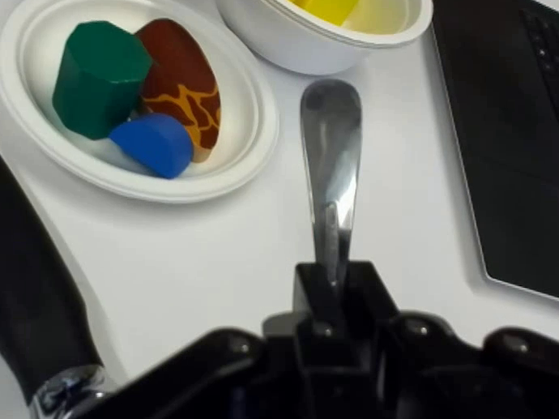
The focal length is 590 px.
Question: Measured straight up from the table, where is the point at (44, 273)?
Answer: approx. 1.0 inches

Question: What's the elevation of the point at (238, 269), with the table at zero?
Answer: approx. 0.0 inches

